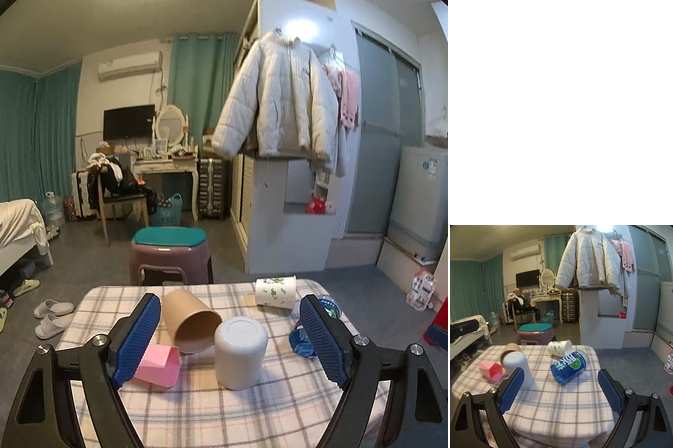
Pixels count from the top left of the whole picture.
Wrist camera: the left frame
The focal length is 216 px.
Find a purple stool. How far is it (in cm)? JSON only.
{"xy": [169, 256], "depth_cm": 78.9}
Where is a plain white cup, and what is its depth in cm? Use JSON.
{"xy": [240, 352], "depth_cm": 22.9}
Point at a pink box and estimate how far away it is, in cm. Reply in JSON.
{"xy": [159, 364], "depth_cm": 23.6}
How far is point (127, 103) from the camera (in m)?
2.175
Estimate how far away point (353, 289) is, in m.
1.302
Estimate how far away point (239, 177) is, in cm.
204.8
